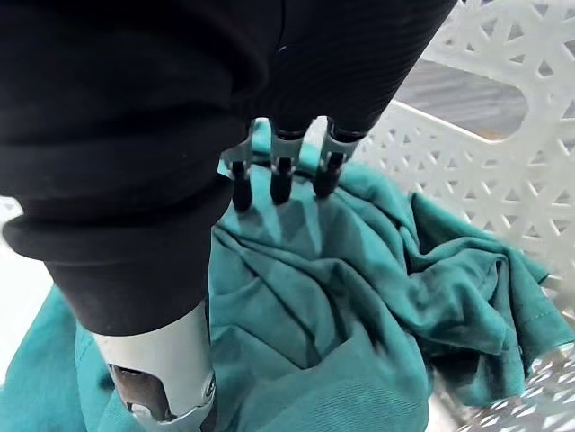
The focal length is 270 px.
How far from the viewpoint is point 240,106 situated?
0.273 feet

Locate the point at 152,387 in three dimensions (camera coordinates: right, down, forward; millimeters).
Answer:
(-40, 50, 84)

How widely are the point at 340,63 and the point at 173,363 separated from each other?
0.324 feet

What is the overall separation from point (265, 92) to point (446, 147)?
0.172m

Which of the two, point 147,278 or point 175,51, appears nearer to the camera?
point 175,51

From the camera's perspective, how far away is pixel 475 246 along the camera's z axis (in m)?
0.158

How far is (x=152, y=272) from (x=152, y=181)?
25 millimetres

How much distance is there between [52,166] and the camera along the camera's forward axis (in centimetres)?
4.8

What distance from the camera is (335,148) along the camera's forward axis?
131 mm

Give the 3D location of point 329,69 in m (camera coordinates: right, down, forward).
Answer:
(0.014, -0.044, 0.075)

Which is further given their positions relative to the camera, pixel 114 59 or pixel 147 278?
pixel 147 278

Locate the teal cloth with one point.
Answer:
(359, 297)

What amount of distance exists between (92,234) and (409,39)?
0.290 ft

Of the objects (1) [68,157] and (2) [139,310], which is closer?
(1) [68,157]

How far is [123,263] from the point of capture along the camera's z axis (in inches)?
2.56

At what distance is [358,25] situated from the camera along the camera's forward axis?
6.3cm

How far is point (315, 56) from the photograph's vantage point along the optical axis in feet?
0.233

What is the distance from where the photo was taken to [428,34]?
0.070m
